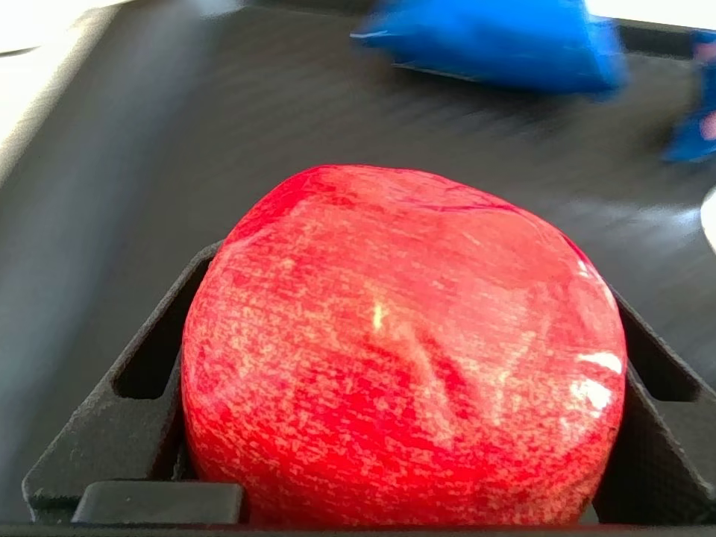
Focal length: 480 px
(1) Depth to the surface at (63, 480), please. In millimetres, please. Roughly is fine. Digits only.
Solution: 62
(2) Estimate, in the real 3D scene, the distance from the surface at (204, 353) to the surface at (80, 267). In millimetres, please. Roughly is fine. Digits only.
Solution: 163
(3) The surface at (80, 267) and the surface at (204, 353): which is further from the camera?
Solution: surface at (80, 267)
